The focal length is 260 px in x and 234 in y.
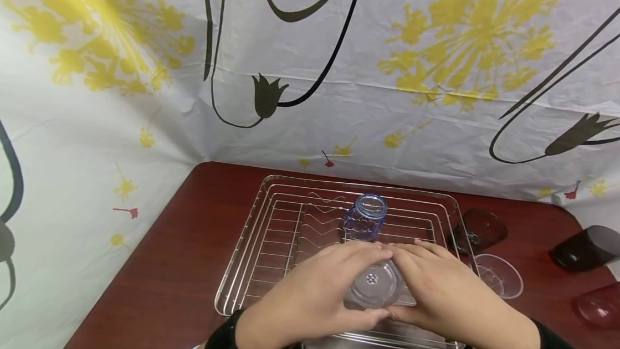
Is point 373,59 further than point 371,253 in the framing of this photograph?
Yes

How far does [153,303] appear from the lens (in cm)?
46.0

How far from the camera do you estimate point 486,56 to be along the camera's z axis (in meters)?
0.42

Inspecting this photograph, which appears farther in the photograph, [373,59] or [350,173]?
[350,173]

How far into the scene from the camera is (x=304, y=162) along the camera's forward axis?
0.68 m

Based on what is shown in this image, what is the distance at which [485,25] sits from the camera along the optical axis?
386mm

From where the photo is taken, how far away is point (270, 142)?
25.17 inches

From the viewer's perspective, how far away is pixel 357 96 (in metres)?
0.51

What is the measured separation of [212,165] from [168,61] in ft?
1.17

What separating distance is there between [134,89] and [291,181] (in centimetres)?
34.5

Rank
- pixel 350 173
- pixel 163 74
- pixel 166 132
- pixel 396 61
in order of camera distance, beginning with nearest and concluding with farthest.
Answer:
pixel 396 61 < pixel 163 74 < pixel 166 132 < pixel 350 173

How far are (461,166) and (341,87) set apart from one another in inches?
13.79

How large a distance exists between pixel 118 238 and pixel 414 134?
63.5 cm

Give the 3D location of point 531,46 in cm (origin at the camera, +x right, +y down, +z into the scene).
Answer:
(33.5, -21.4, 39.7)

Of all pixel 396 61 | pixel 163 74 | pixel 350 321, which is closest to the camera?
pixel 350 321

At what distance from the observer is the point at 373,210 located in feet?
1.72

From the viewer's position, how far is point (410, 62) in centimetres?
43.9

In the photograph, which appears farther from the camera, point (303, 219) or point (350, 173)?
point (350, 173)

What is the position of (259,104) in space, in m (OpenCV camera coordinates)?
(-0.104, -0.162, 0.549)

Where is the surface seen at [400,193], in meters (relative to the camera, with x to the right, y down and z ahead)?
(0.205, 0.049, 0.585)

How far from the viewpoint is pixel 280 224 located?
0.60 meters

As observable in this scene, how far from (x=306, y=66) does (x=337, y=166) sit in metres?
0.28

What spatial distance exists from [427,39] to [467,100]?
14.7cm
